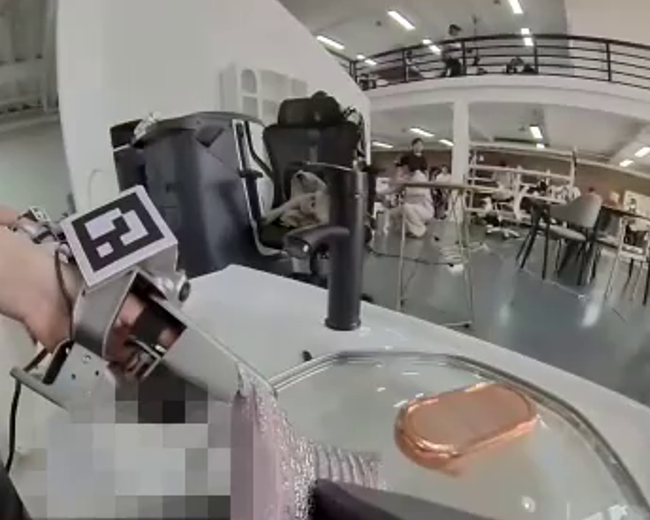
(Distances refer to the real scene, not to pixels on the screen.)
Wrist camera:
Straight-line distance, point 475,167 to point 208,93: 4.66 m.
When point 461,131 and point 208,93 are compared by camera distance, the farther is point 461,131.
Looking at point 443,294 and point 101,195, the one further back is point 443,294.
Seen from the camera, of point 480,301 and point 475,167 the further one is point 475,167.
